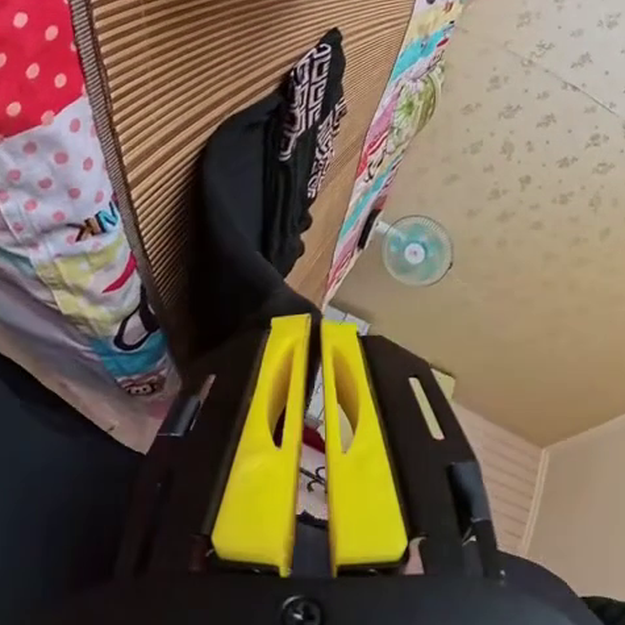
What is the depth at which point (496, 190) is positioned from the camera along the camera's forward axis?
5.422 feet

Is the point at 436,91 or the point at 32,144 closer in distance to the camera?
the point at 32,144

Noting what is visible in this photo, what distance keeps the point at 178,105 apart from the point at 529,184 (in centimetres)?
178.6

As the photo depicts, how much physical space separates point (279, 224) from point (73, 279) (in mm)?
327

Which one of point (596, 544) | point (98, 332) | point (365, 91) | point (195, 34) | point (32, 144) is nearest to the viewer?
point (32, 144)

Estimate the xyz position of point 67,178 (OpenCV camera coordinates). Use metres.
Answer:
(-0.165, -0.092, 0.211)

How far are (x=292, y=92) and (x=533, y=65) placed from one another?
4.678 feet

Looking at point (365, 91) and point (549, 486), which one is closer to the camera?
point (365, 91)

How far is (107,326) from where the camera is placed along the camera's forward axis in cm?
34.2

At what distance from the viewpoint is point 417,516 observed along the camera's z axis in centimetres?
6.5

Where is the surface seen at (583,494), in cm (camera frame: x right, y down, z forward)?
(225.0, 148.6, 234.5)

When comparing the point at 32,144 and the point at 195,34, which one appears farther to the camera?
the point at 195,34

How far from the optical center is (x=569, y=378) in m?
2.34

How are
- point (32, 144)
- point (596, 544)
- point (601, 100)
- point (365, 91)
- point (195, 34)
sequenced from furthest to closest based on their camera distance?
point (596, 544), point (601, 100), point (365, 91), point (195, 34), point (32, 144)

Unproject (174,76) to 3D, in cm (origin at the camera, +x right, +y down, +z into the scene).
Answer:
(-11.1, -18.9, 25.2)

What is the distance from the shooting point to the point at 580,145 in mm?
1315

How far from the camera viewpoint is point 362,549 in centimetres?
6.0

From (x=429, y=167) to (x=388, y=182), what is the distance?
218mm

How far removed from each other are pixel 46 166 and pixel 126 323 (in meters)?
0.20

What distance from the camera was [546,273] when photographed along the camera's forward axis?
184.7 centimetres

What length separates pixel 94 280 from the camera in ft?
0.96

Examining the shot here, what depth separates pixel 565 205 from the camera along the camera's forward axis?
1542 millimetres

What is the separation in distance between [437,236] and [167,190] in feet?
5.30
